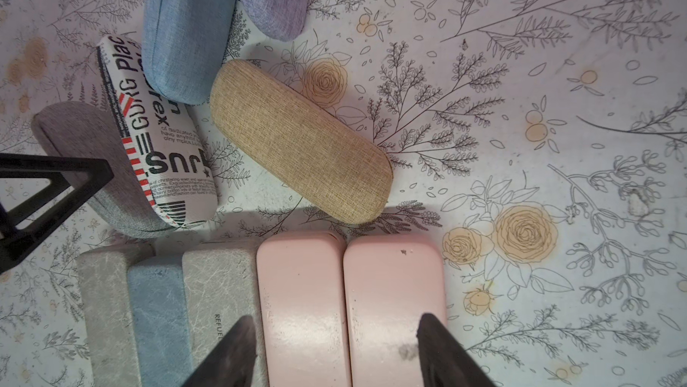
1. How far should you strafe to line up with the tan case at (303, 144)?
left by 1.0 in
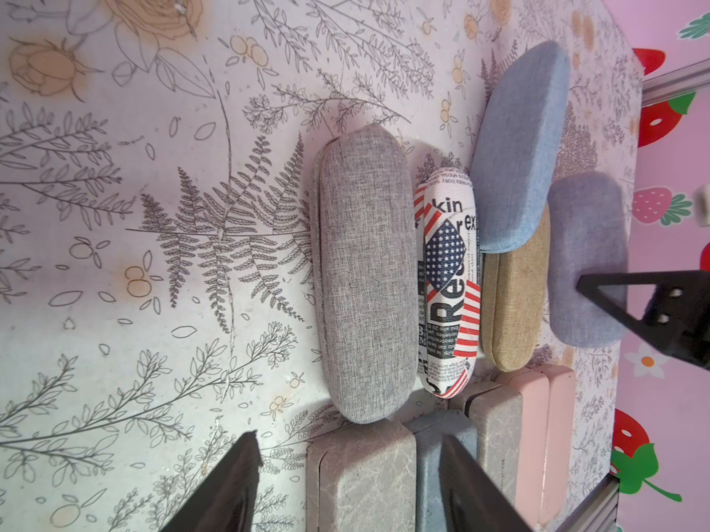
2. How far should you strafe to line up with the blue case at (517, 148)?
right by 4.8 in
